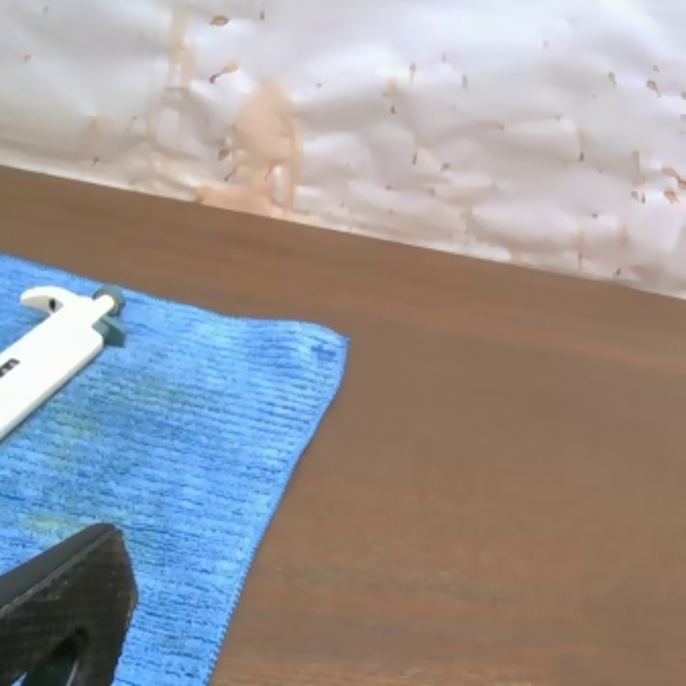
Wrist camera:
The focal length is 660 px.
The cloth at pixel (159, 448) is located 0.27 m from the end effector's fingertips.
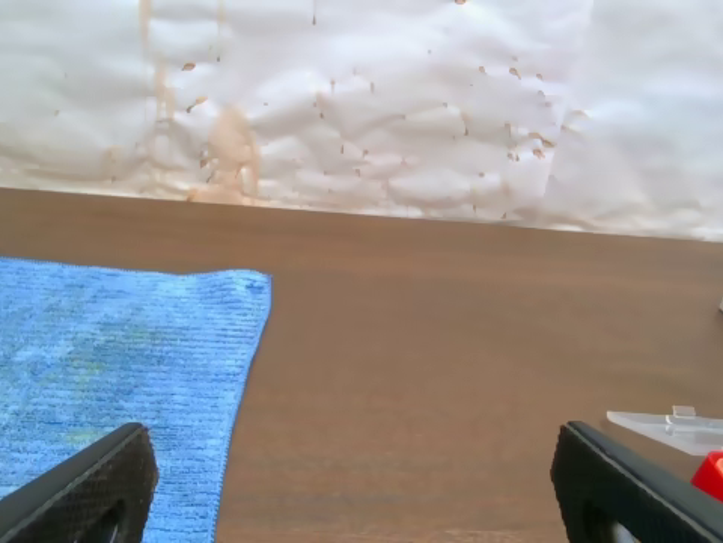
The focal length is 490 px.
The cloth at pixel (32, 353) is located 0.34 m from the end effector's fingertips.
